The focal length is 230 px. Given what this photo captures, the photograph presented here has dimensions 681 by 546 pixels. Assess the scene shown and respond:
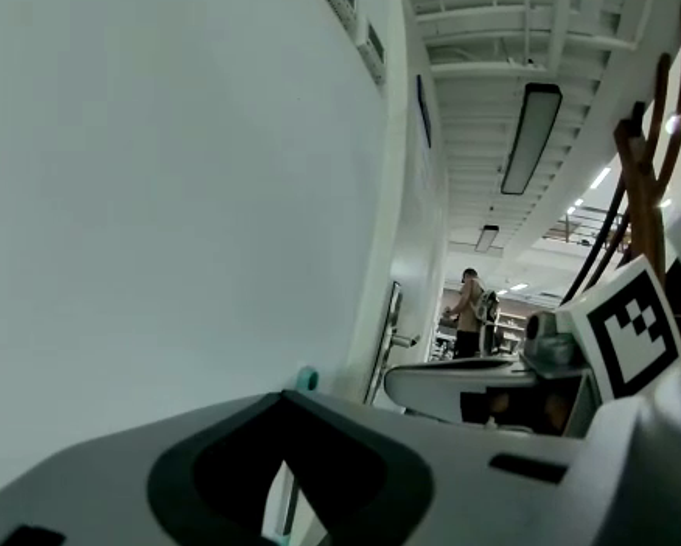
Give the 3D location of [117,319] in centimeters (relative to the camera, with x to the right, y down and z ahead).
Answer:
(-9.9, 2.2, 7.5)

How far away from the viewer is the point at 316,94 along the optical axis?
0.193 m

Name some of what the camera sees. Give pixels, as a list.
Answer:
- person (467, 315)

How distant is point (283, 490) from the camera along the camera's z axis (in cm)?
25.0

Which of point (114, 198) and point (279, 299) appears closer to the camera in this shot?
point (114, 198)

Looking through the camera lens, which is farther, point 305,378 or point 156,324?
point 305,378

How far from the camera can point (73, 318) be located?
56mm

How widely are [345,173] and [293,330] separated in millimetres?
185

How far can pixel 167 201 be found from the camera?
91 mm

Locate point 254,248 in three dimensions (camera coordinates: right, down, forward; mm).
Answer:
(-58, -17, 152)

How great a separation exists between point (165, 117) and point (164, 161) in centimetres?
2.3

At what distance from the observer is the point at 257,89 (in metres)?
0.130

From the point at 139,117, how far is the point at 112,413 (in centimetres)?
14.8

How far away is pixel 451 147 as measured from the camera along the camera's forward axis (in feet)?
6.974

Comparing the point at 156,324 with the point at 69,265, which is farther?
the point at 156,324

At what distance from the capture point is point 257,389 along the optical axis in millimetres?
175

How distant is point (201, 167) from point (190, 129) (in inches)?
0.84

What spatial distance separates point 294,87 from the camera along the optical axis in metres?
0.164
